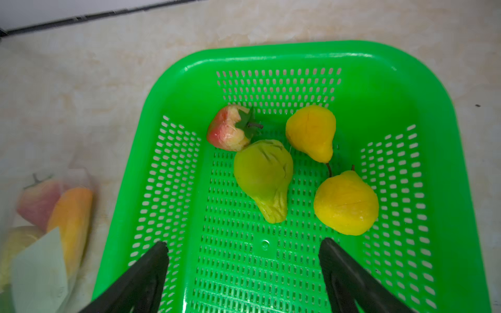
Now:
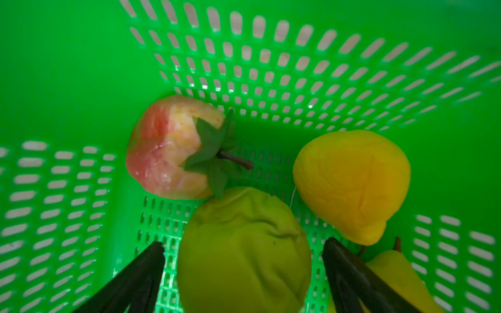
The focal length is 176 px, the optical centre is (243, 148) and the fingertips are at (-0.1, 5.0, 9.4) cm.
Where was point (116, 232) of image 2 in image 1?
[201, 170]
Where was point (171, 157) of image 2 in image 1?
[230, 123]
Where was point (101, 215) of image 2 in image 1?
[196, 161]
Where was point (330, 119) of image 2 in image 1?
[299, 105]
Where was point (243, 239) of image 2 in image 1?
[258, 145]
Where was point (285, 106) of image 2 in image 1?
[276, 102]
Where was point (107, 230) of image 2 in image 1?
[198, 169]
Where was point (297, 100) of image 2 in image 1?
[280, 98]
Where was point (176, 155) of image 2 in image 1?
[231, 122]
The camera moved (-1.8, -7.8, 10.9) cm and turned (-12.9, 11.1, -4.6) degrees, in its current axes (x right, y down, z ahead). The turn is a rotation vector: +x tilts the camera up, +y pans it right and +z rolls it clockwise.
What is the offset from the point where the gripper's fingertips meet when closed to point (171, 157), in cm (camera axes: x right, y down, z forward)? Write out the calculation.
Match in image 1: (230, 123)
Lens distortion: small
Without the rotation = (230, 123) rotated by (12.9, -11.1, 4.6) degrees = (197, 76)
Shift in y = 76 - 157 = -81 px
Pixels from centre = 76 - 148 = -72 px
Depth = (focal length * move down - pixels from centre * move ahead) / shift = (176 * (-7.8) - (-72) * 10.9) / (-81) = (-1372.8 - (-784.8)) / (-81) = -588 / (-81) = 7.3 cm
Right of the camera = (x - centre x) * depth / focal length = (171 - 243) * 7.3 / 176 = -3.0 cm
Down from the camera = (y - centre y) * depth / focal length = (157 - 148) * 7.3 / 176 = 0.4 cm
From the fingertips = (right, down, depth) - fingertips = (-3.0, 0.4, 7.3) - (-0.1, 5.0, 9.4) = (-2.9, -4.6, -2.1) cm
Between the fingers? no
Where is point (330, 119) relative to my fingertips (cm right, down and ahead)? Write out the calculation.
Match in image 1: (299, 105)
Lens distortion: small
Without the rotation = (299, 105) rotated by (12.9, -11.1, 4.6) degrees = (271, 66)
Shift in x = 271 - 330 = -59 px
Pixels from centre = 271 - 243 = 28 px
Depth = (focal length * move right - pixels from centre * move ahead) / shift = (176 * (-1.8) - 28 * 10.9) / (-59) = (-316.8 - 305.2) / (-59) = -622 / (-59) = 10.5 cm
Right of the camera = (x - centre x) * depth / focal length = (330 - 243) * 10.5 / 176 = 5.2 cm
Down from the camera = (y - centre y) * depth / focal length = (119 - 148) * 10.5 / 176 = -1.7 cm
From the fingertips = (right, down, depth) - fingertips = (5.2, -1.7, 10.5) - (-0.1, 5.0, 9.4) = (5.3, -6.7, 1.1) cm
Between the fingers? no
